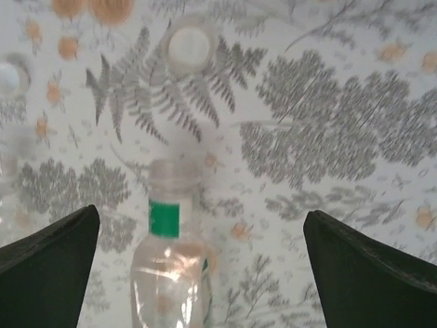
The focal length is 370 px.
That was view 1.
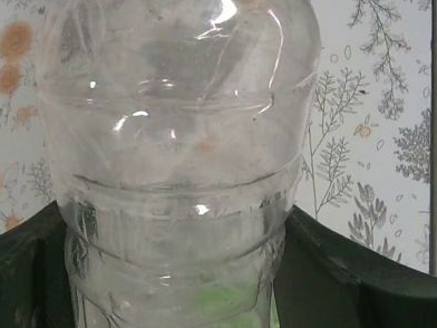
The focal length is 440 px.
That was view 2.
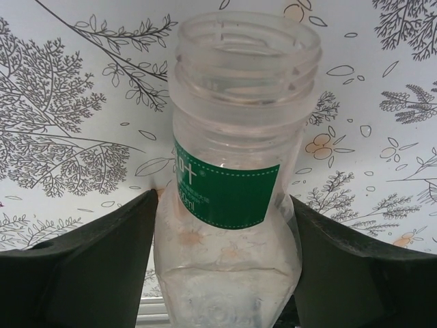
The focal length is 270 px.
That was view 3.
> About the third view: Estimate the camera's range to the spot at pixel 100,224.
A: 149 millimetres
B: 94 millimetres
B: 94 millimetres
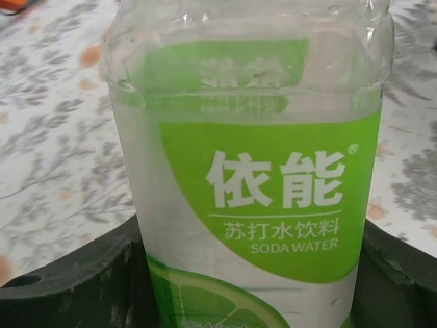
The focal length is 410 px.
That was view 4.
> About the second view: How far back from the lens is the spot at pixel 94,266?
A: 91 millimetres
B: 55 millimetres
A: 91 millimetres
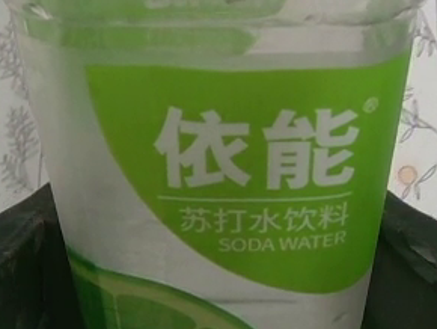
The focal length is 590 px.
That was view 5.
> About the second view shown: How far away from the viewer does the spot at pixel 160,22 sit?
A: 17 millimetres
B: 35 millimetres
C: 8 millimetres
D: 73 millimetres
D: 73 millimetres
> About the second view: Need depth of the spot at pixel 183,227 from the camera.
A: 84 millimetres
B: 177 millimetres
A: 84 millimetres
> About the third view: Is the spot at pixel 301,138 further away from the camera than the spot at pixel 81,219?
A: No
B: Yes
A: No
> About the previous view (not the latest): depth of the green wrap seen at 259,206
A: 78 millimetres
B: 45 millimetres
A: 78 millimetres
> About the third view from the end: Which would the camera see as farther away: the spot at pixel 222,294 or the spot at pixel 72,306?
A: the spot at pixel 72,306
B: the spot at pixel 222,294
B: the spot at pixel 222,294
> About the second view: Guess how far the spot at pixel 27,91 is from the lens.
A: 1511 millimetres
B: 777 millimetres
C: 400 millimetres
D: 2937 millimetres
C: 400 millimetres
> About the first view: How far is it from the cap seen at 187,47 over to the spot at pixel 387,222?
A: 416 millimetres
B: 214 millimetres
B: 214 millimetres
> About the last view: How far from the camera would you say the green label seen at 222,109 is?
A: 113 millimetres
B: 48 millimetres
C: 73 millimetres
C: 73 millimetres
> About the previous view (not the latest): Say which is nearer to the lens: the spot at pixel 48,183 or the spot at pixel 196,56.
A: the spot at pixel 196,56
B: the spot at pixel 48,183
A: the spot at pixel 196,56
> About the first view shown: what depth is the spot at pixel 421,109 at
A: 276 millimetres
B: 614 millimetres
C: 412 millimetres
A: 276 millimetres
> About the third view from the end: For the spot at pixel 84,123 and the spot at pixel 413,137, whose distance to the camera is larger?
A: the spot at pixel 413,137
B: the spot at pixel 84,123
A: the spot at pixel 413,137
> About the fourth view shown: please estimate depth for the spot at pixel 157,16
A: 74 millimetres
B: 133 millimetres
A: 74 millimetres
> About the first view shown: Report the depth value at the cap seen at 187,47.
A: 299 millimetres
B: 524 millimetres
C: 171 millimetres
A: 299 millimetres
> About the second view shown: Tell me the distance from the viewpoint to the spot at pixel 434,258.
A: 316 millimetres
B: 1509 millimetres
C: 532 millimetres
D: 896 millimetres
A: 316 millimetres
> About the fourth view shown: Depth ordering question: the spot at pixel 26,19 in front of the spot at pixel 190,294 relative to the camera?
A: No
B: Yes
A: No
